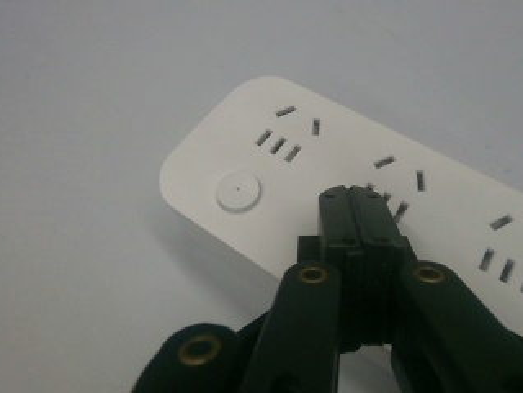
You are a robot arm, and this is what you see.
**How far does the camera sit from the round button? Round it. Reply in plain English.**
Roughly 12 cm.

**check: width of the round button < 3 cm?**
yes

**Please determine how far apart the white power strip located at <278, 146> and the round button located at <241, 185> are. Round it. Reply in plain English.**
It's about 2 cm.

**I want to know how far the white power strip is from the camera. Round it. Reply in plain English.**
Its depth is about 13 cm.

